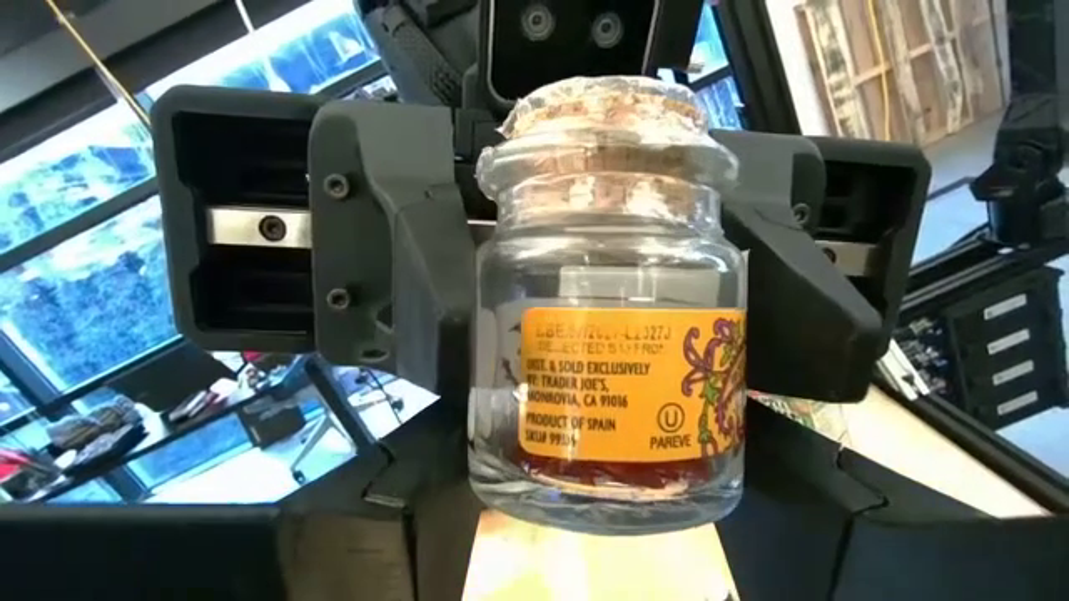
Ignore everything else; how wide is the orange label at pixel (632, 398)? Report lengths in centimetres. Leave out the unit. Answer: 1.8
how long is the orange label at pixel (632, 398)
Report lengths in centimetres. Leave out the unit. Answer: 2.9
how far away is the orange label at pixel (632, 398) from the camera in this shot
Report lengths in centimetres. Leave out the unit. Answer: 6.5
